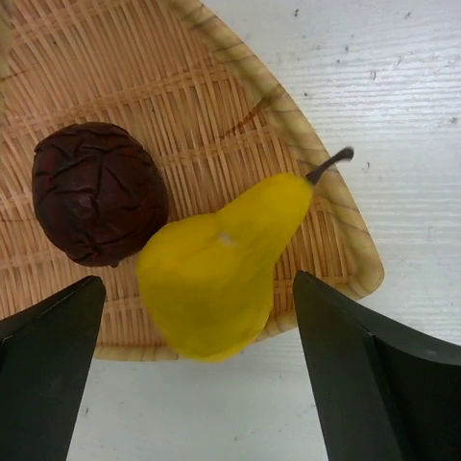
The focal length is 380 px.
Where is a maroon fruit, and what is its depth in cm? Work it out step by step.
Pixel: (97, 192)
Edge pixels: (42, 227), (150, 156)
Size in the image = sqrt((150 - 42)**2 + (227 - 156)**2) = 129 px
Actual size ~ 6.2 cm
Depth = focal length * actual size / size in the image = 380 * 6.2 / 129 = 18.3 cm
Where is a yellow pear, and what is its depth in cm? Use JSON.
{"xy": [213, 274], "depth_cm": 15.0}
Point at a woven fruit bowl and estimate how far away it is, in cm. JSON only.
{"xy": [74, 78], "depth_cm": 19.8}
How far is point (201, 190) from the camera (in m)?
0.210
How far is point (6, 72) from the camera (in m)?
0.191
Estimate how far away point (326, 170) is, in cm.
16.7
